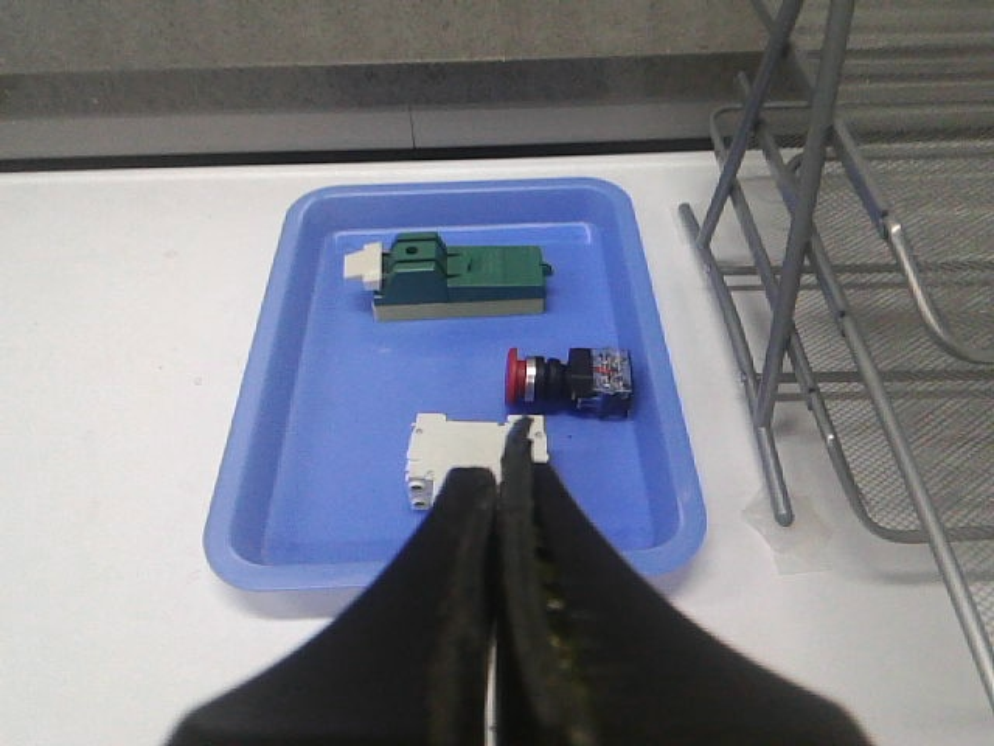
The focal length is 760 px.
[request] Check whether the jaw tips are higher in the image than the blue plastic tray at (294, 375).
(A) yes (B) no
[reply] B
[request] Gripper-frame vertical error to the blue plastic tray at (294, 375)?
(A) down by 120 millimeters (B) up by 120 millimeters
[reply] A
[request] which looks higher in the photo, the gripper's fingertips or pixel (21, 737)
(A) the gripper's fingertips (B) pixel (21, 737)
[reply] A
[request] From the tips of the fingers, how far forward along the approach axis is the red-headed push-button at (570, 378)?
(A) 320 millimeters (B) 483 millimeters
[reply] A
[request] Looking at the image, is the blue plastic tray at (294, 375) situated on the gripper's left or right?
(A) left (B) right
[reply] A
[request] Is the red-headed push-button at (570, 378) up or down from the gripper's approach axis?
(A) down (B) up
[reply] A
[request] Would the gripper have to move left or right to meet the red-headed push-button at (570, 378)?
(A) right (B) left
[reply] A
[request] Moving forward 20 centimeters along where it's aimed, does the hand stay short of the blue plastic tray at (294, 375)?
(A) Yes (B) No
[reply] A
